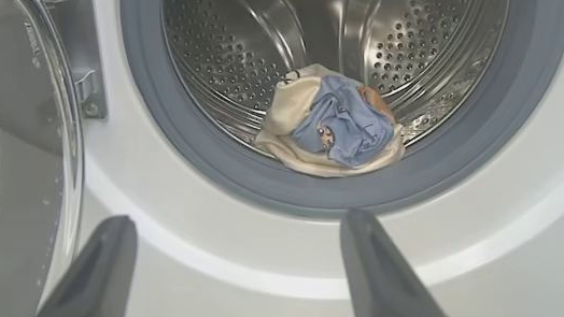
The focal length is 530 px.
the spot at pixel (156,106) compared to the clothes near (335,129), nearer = The spot at pixel (156,106).
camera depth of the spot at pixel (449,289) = 0.491 metres.
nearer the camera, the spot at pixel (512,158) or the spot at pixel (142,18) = The spot at pixel (142,18).
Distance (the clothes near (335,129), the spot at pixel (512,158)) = 0.154 metres.
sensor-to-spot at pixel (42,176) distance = 0.266 metres.
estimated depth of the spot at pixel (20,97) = 0.258 metres.
